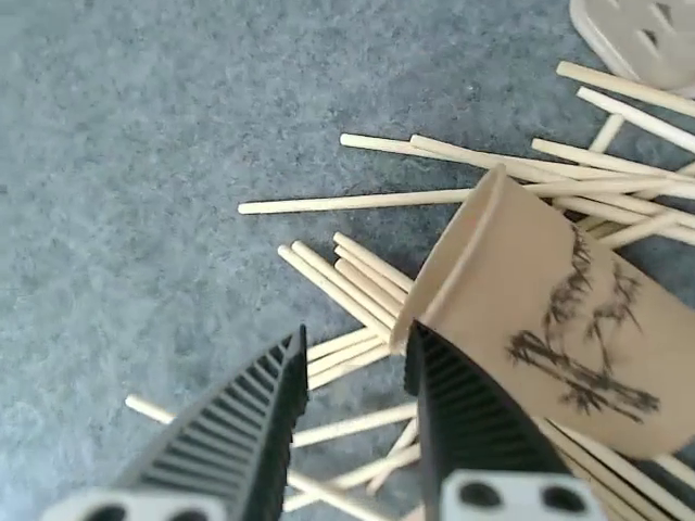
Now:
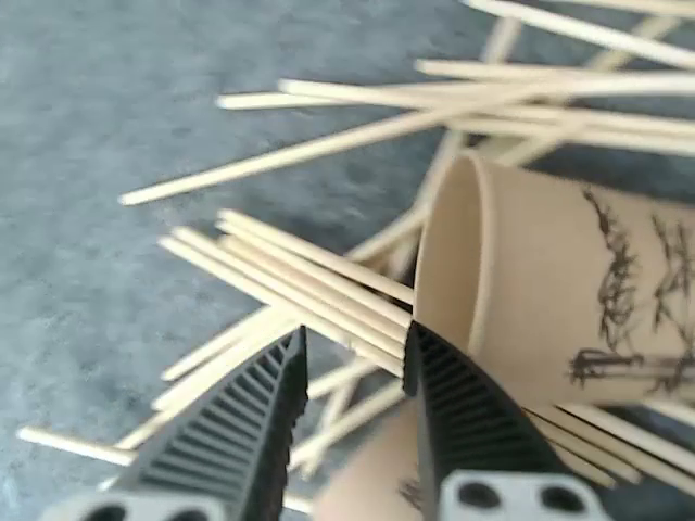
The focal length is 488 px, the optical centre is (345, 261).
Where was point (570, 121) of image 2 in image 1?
[662, 217]
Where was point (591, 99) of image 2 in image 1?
[678, 198]
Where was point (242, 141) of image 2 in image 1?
[356, 176]
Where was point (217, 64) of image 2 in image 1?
[343, 105]
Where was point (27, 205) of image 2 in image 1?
[146, 197]
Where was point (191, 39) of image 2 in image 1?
[322, 78]
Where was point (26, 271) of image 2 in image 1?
[136, 255]
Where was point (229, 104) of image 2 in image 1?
[349, 142]
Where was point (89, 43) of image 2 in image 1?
[226, 63]
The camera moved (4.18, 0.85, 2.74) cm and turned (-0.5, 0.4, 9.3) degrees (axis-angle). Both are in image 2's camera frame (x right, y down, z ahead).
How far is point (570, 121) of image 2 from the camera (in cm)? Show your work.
Match in image 1: (662, 217)
Lens distortion: small
Without the rotation = (662, 217) rotated by (0.5, -0.4, -9.3) degrees = (646, 163)
Shift in x = 646 − 570 = 76 px
Pixels from centre = 646 − 345 = 301 px
Depth = (focal length × move right − pixels from centre × move ahead) ÷ shift = (488 × 4.18 − 301 × 2.74) ÷ 76 = (2039.84 − 824.74) ÷ 76 = 1215.1 ÷ 76 = 16.0 cm
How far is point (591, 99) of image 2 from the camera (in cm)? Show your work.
Match in image 1: (678, 198)
Lens distortion: small
Without the rotation = (678, 198) rotated by (0.5, -0.4, -9.3) degrees = (659, 141)
Shift in x = 659 − 591 = 68 px
Pixels from centre = 659 − 345 = 314 px
Depth = (focal length × move right − pixels from centre × move ahead) ÷ shift = (488 × 4.18 − 314 × 2.74) ÷ 68 = (2039.84 − 860.36) ÷ 68 = 1179.48 ÷ 68 = 17.3 cm
